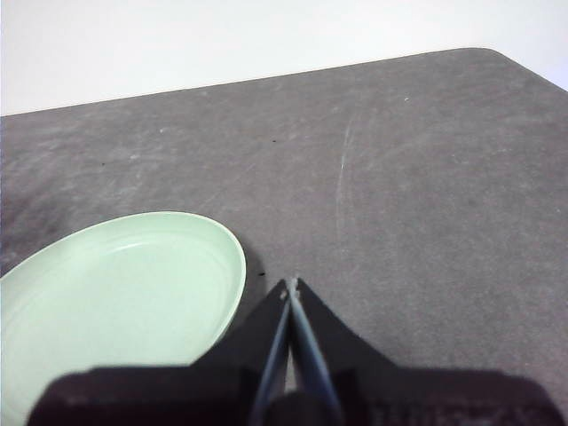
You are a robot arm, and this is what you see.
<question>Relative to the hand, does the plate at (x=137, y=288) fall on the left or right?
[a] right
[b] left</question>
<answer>b</answer>
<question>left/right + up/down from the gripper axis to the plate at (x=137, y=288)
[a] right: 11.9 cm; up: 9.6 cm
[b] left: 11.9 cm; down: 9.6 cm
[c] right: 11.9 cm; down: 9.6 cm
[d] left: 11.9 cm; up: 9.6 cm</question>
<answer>b</answer>
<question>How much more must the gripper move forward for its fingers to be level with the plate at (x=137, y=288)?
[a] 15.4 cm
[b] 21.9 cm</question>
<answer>a</answer>
